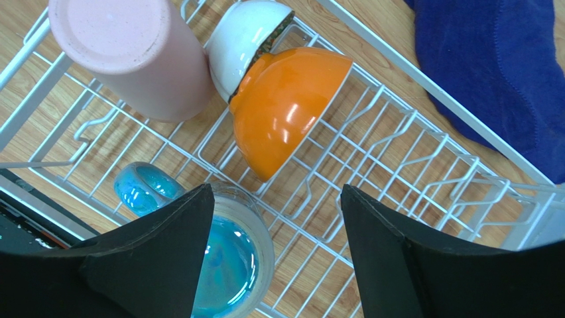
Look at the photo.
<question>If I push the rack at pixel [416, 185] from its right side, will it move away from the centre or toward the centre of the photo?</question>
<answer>Toward the centre.</answer>
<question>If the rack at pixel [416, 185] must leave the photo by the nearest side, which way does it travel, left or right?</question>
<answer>Right.</answer>
